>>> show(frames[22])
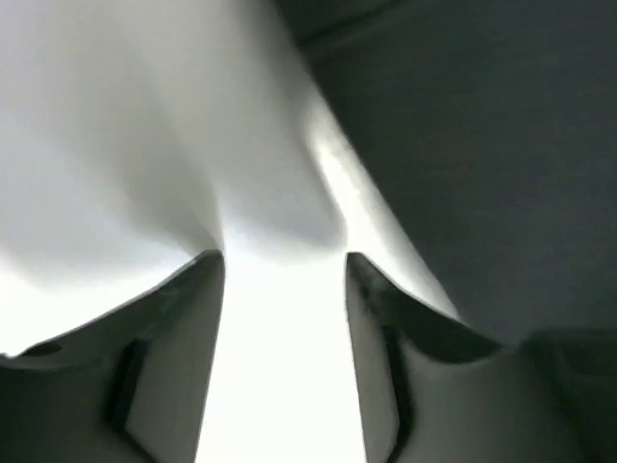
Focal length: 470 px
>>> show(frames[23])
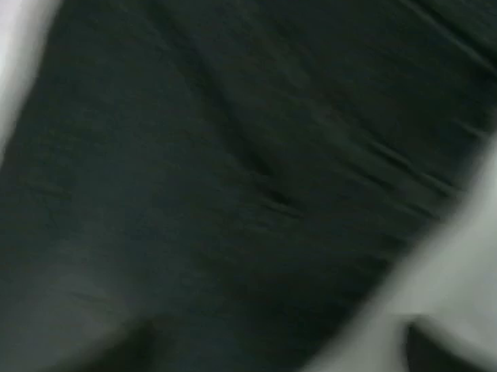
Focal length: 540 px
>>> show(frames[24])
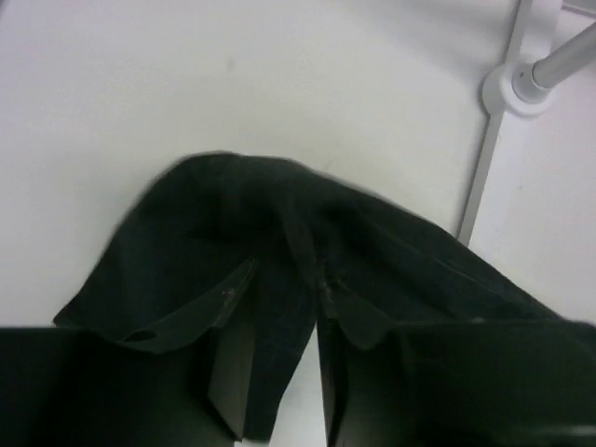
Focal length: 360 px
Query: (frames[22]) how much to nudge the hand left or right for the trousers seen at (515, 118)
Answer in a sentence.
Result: It comes to 0.07 meters to the right.
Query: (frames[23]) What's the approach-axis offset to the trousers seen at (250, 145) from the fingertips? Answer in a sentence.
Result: It's 0.10 meters.
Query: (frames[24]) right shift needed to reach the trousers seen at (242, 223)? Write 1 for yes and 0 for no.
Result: 0
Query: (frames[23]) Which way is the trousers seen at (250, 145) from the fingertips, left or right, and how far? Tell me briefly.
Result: Approximately 0.01 meters to the left.
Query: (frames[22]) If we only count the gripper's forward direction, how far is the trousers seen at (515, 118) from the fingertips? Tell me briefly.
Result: 0.03 meters from the fingertips.
